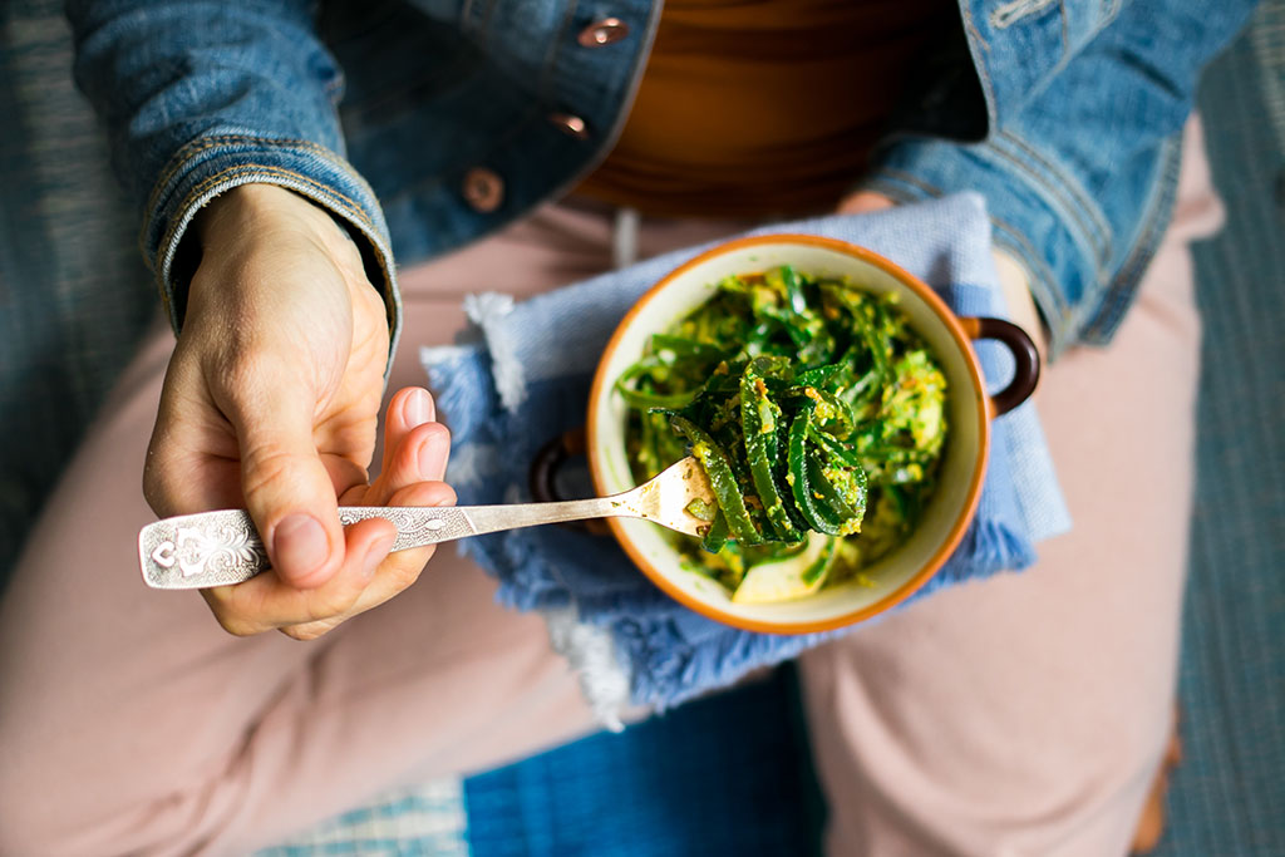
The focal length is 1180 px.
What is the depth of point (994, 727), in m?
0.54
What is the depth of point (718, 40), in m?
0.51
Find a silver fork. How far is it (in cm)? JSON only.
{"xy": [417, 528], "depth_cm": 36.4}
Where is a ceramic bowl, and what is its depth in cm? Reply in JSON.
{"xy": [953, 467], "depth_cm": 42.5}
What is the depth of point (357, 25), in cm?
54.5
